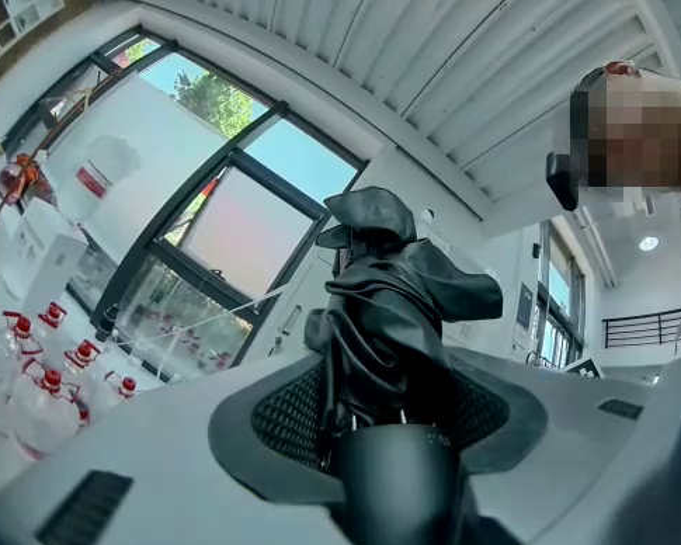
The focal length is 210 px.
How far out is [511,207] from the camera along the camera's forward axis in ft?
5.510

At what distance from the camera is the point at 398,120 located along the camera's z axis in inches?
64.47

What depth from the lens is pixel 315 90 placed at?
1506 mm

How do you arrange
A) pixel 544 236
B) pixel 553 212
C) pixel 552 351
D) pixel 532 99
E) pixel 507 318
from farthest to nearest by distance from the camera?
pixel 544 236 > pixel 552 351 > pixel 507 318 > pixel 553 212 > pixel 532 99

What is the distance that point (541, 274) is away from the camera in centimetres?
273.1

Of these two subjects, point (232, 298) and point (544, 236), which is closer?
point (232, 298)

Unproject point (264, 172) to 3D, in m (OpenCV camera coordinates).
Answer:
(-0.638, -0.797, 1.594)

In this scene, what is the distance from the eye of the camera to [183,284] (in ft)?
4.694

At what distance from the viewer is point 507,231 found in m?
1.724

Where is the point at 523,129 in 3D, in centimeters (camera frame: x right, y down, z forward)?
(148.2, -116.4, 111.1)

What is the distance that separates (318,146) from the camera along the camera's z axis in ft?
6.176

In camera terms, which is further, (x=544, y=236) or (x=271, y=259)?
(x=544, y=236)

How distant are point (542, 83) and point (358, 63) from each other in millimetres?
1535

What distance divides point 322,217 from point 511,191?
196.1 centimetres

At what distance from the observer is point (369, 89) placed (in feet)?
5.044

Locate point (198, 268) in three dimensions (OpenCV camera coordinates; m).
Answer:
(-0.985, -0.005, 1.379)

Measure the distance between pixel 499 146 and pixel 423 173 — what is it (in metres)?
0.769

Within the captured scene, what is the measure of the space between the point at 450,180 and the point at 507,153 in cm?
61.8

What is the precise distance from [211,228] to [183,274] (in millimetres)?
446

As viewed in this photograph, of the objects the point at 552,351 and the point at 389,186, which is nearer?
the point at 389,186

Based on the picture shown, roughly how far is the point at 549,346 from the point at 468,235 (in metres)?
3.059

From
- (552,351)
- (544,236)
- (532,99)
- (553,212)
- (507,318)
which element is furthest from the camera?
(544,236)

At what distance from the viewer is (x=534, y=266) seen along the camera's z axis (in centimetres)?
220.6
